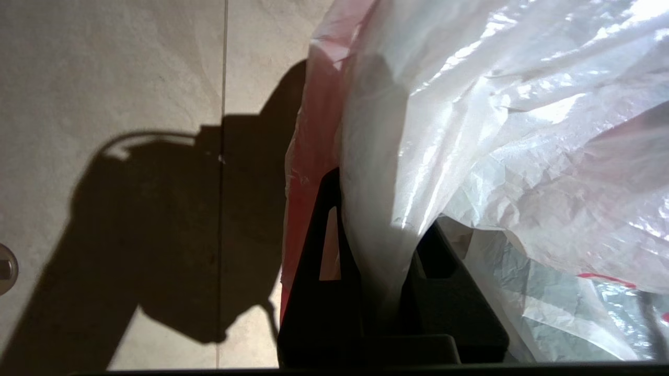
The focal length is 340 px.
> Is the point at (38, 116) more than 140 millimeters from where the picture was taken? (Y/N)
Y.
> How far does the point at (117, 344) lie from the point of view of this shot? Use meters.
0.35 meters from the camera.
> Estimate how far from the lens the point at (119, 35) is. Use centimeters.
33 centimeters.
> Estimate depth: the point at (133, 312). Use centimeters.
Around 35 centimeters.
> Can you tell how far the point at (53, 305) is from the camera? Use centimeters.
34 centimeters, roughly.
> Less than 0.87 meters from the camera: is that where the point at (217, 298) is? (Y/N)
Y.
